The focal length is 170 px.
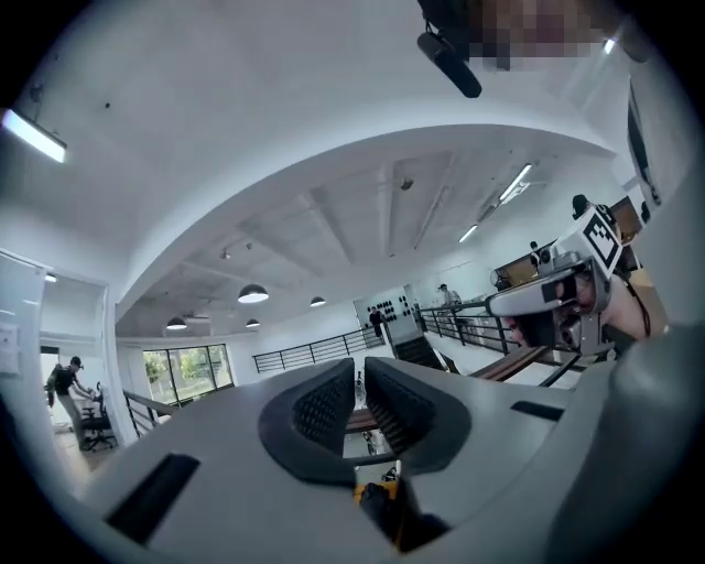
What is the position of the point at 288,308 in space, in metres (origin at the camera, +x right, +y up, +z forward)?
(-2.768, -1.242, 6.659)

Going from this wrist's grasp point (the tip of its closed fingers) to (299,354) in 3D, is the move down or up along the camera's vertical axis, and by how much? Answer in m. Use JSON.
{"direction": "down", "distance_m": 3.106}

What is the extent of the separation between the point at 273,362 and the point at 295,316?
2.365 metres

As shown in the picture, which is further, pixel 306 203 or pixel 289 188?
pixel 306 203

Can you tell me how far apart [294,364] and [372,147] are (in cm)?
758.4

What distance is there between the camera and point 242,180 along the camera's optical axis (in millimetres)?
811

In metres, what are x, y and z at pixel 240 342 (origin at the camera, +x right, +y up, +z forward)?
(-4.964, -2.749, 6.224)

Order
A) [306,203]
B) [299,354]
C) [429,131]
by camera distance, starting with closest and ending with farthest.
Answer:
[429,131], [306,203], [299,354]

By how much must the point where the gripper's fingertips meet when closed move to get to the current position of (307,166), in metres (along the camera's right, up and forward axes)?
(-0.262, 0.675, 0.687)

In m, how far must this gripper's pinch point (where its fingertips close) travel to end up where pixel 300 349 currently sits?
7.405

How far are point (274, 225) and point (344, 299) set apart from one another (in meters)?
4.192

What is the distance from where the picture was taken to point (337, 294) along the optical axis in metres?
6.736

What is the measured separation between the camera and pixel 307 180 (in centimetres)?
88.2

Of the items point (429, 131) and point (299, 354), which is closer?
point (429, 131)

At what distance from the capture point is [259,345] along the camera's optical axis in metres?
6.674

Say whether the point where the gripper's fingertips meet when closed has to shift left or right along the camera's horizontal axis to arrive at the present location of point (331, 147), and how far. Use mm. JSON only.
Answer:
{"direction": "left", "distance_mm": 129}

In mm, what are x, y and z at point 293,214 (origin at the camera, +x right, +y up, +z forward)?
(-1213, 1314, 3110)

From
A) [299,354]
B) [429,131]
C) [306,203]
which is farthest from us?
[299,354]

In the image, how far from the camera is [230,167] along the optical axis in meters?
0.883

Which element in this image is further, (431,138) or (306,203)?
(306,203)

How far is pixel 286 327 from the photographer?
267.54 inches

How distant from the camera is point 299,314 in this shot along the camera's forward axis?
6.644 metres

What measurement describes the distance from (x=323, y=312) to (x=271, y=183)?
6.374 metres

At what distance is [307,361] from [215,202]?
6.902 m

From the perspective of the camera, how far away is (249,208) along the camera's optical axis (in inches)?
36.39

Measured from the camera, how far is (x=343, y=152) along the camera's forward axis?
77.3cm

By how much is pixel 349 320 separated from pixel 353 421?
6.290 meters
